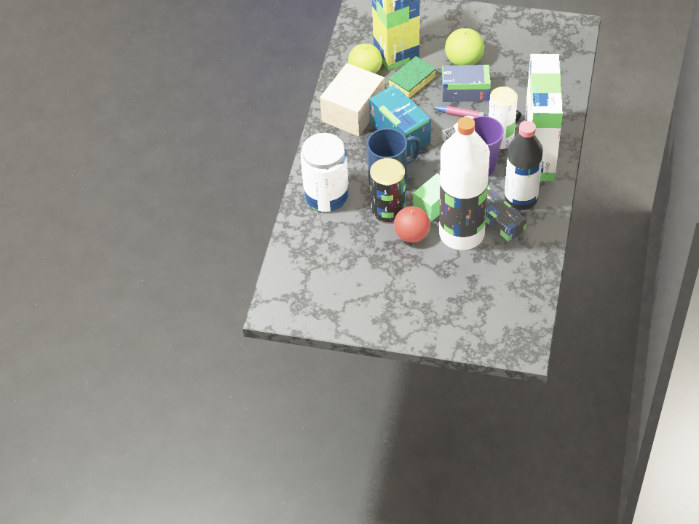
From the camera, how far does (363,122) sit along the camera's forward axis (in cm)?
294.6

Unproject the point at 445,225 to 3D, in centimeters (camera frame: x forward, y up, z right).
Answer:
(273.5, 6.8, 18.2)

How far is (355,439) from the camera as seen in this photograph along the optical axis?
327.6 centimetres

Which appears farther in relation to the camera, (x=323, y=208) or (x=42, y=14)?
(x=42, y=14)

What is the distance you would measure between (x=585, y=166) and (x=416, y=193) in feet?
3.48

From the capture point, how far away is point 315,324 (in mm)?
2680

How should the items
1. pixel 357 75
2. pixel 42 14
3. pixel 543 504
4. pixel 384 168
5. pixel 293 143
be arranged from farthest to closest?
1. pixel 42 14
2. pixel 293 143
3. pixel 543 504
4. pixel 357 75
5. pixel 384 168

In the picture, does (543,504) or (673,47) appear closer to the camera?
(543,504)

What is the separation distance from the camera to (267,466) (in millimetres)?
3242

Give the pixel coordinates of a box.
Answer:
(350, 99)

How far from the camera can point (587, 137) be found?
12.434ft

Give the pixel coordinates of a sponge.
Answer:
(413, 76)

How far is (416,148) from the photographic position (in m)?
2.86

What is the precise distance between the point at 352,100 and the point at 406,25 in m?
0.21

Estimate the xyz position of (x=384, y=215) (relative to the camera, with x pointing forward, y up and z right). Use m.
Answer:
(2.796, 0.091, 0.068)

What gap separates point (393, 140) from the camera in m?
2.84

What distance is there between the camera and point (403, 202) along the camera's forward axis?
9.153 ft

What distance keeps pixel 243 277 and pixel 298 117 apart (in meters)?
0.54

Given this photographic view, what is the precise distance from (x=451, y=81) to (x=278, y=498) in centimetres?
98.9
